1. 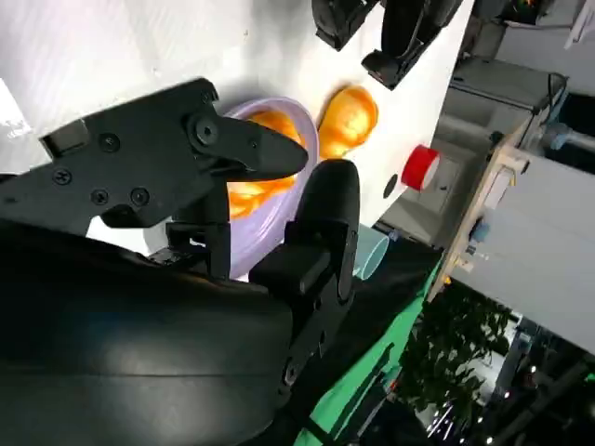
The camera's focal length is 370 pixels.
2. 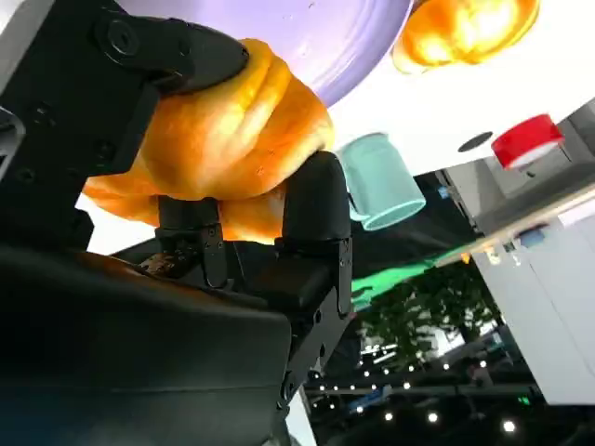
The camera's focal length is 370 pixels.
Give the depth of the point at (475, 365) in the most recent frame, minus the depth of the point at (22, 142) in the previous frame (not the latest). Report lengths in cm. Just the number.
401
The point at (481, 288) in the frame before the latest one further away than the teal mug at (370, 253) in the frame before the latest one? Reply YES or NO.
YES
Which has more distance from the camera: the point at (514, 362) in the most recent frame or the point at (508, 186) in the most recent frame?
point at (514, 362) in the most recent frame
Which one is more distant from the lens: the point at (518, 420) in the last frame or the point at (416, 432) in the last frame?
point at (416, 432) in the last frame
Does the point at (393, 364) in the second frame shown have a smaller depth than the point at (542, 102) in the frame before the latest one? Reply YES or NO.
NO
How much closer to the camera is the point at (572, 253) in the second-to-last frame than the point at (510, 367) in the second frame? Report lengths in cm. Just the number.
207
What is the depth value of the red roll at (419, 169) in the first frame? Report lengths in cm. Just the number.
76
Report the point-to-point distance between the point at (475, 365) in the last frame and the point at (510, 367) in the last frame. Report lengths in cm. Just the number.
36
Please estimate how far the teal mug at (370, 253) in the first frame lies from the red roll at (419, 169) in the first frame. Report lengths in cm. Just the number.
32
